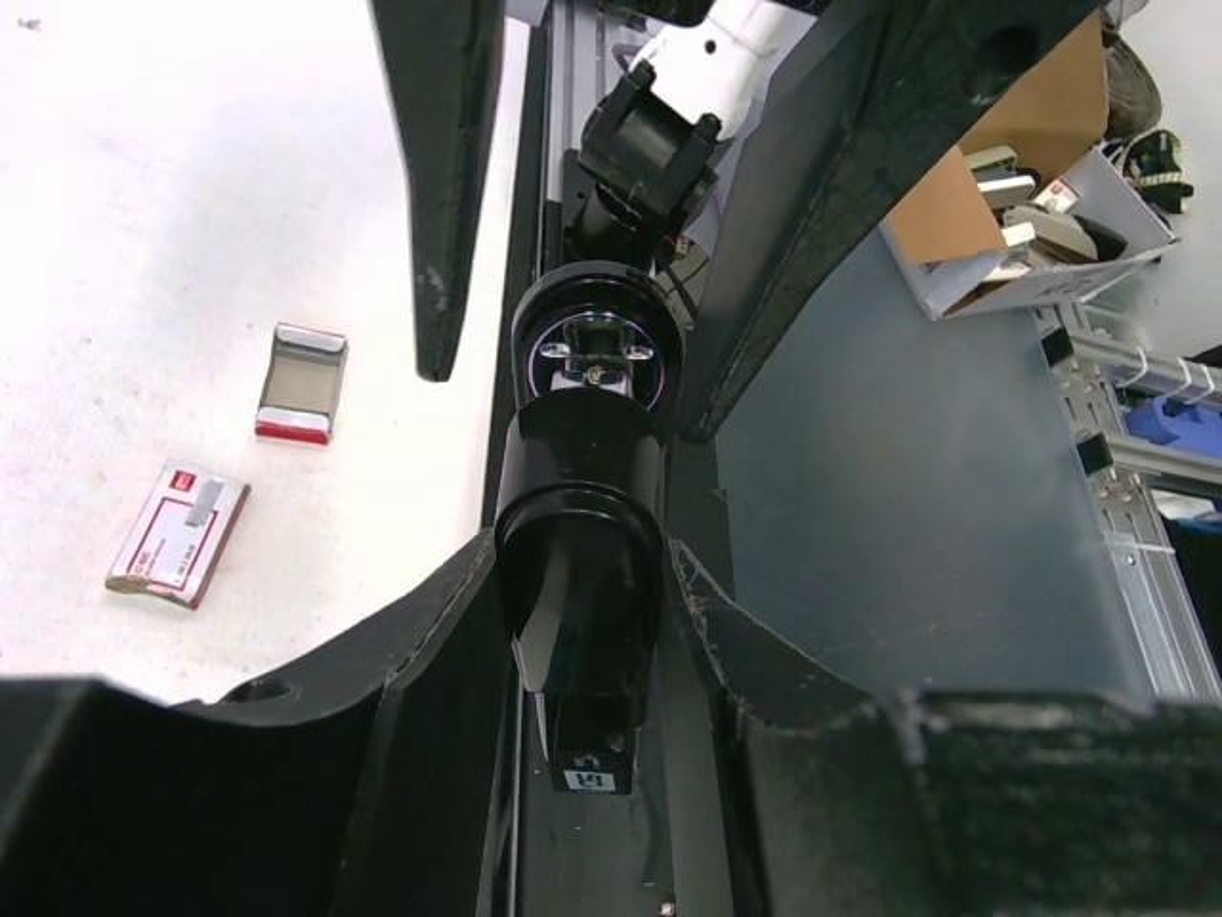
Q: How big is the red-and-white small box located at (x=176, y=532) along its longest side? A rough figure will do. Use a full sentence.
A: The true length of the red-and-white small box located at (x=176, y=532), not its pixel size, is 63 mm.
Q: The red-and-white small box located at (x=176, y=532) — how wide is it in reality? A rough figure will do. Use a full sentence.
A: A grasp on the red-and-white small box located at (x=176, y=532) requires a jaw opening of about 42 mm.
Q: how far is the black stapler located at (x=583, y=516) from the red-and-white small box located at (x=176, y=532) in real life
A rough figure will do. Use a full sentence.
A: distance from the red-and-white small box located at (x=176, y=532) to the black stapler located at (x=583, y=516) is roughly 324 mm
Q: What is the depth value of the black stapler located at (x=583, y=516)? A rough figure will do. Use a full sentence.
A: The black stapler located at (x=583, y=516) lies at roughly 114 mm from the camera.
